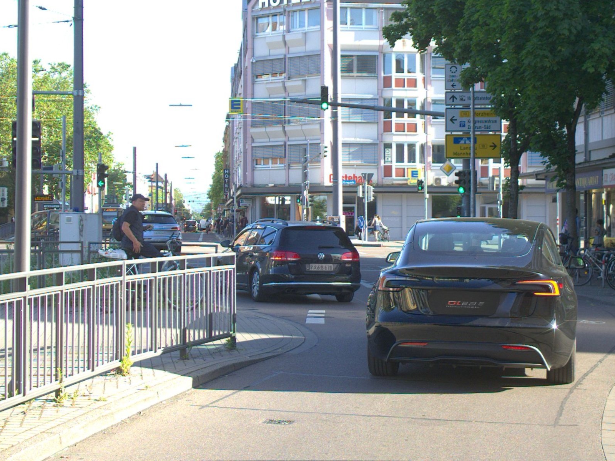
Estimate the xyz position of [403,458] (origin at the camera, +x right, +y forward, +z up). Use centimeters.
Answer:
(61, 842, -145)

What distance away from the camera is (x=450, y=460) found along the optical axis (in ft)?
27.2

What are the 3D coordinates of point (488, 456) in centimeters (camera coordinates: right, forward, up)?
(116, 843, -143)

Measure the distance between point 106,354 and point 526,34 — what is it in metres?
16.9

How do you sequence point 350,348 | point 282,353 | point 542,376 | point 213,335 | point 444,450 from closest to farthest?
1. point 444,450
2. point 542,376
3. point 213,335
4. point 282,353
5. point 350,348

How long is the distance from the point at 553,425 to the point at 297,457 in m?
2.37

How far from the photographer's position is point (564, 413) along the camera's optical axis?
10201mm

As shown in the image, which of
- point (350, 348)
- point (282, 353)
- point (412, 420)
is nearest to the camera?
point (412, 420)

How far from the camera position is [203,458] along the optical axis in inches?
327

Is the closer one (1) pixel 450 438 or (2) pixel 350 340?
(1) pixel 450 438

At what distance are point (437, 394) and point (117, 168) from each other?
34.3m

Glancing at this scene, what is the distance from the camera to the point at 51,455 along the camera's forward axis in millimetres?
7882

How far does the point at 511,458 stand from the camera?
328 inches

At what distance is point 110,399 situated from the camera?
985cm

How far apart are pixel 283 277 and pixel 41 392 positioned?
12.9 metres

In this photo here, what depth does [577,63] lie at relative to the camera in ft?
83.2

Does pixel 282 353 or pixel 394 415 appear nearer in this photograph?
pixel 394 415

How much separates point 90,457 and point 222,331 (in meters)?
4.83

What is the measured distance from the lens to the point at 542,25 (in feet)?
83.2

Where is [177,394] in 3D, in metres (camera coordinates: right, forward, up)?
(-1.02, 10.35, -1.28)

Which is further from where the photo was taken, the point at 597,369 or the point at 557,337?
the point at 597,369

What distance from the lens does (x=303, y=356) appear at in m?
13.7

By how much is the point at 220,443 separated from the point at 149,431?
27.0 inches
